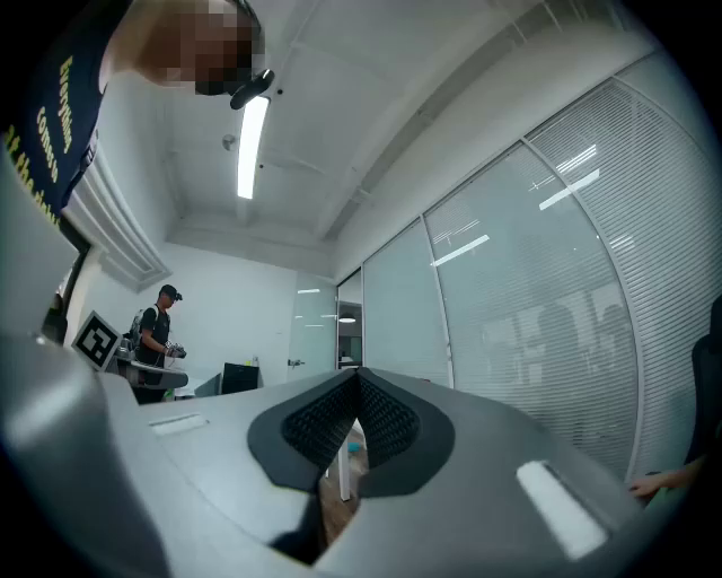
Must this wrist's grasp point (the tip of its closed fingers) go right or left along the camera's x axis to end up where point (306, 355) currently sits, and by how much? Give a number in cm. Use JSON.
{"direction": "left", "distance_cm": 81.0}

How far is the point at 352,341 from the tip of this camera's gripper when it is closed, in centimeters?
287.3

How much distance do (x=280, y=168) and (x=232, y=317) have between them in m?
2.19

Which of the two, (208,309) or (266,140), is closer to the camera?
(266,140)

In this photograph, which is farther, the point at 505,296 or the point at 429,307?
the point at 429,307

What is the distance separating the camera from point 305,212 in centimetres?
277.7

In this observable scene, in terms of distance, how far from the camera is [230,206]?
2.28 meters

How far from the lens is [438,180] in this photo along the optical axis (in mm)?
1414

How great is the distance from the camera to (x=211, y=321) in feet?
6.12

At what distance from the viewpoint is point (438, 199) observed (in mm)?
1377

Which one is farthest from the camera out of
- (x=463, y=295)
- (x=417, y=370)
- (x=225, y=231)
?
(x=225, y=231)

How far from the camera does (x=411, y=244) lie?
1642mm

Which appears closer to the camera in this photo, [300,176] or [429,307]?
[429,307]

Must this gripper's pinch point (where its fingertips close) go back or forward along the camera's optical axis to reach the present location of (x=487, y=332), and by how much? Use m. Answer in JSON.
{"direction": "forward", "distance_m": 0.792}

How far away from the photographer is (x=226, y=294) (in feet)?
6.82

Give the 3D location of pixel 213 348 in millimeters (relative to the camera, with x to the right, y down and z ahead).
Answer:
(-2009, 842, 1776)

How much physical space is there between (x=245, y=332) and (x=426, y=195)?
2822 mm

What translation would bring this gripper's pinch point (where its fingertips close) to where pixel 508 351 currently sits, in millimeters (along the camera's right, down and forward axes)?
(841, 327, 660)

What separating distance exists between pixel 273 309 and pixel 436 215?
2.45 meters

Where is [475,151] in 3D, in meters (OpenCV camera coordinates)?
(0.967, -1.153, 1.077)

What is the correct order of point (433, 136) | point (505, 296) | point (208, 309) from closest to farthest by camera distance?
point (505, 296)
point (433, 136)
point (208, 309)

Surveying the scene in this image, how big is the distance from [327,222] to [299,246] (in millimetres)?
716

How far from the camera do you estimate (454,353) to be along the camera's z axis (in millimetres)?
1058

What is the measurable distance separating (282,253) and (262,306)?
3.434 ft

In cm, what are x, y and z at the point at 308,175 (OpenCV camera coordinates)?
(-77.9, -157.3, 212.0)

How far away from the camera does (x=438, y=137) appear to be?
1.44 m

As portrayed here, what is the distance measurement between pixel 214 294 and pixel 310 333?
5.047 feet
